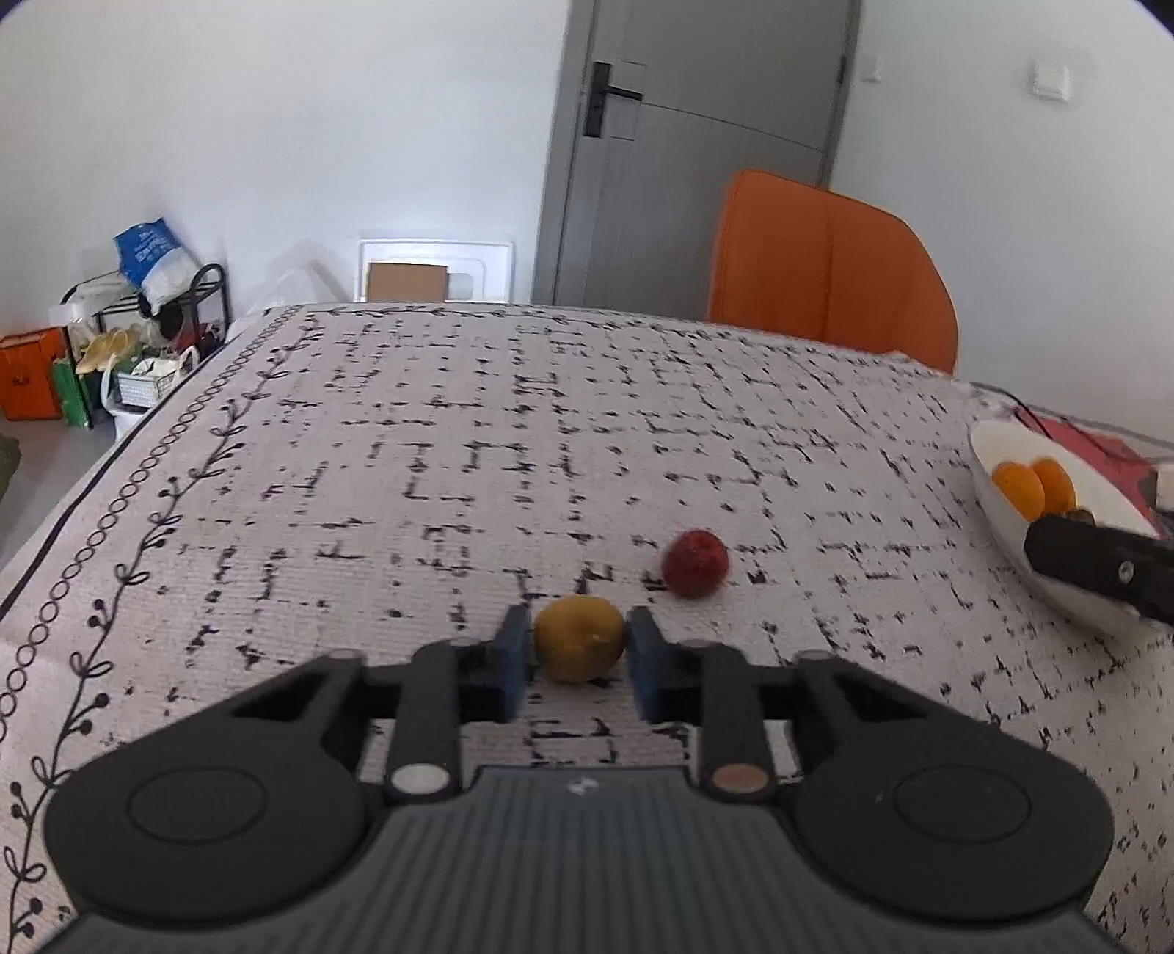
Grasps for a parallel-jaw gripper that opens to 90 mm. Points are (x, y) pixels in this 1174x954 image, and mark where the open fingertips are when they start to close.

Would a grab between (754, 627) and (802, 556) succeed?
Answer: No

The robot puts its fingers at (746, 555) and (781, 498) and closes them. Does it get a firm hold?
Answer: No

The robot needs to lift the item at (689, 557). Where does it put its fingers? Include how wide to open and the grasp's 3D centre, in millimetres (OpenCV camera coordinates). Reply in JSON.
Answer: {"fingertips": [[596, 557], [778, 575]], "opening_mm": 71, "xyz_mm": [40, 28, 199]}

